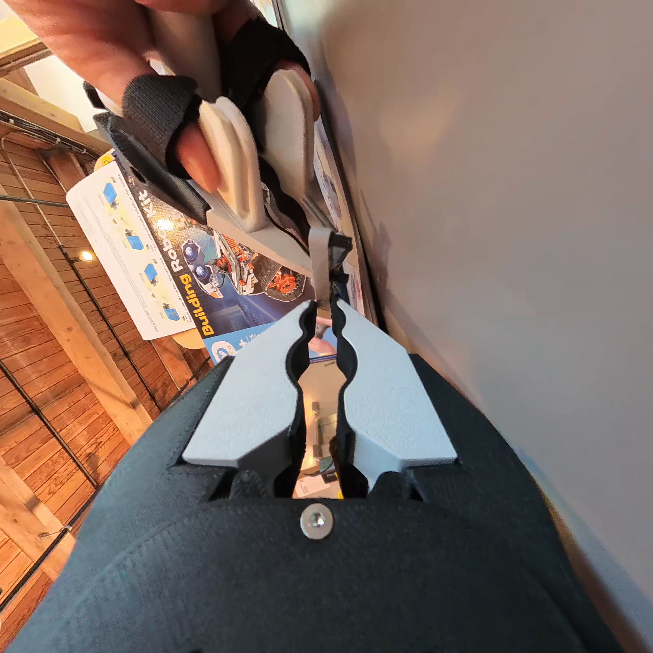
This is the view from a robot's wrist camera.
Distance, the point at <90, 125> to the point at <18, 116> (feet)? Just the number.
2.6

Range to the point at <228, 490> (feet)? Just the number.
0.2

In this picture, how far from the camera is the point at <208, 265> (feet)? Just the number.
1.2

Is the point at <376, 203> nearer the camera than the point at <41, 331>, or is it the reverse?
point at <376, 203>

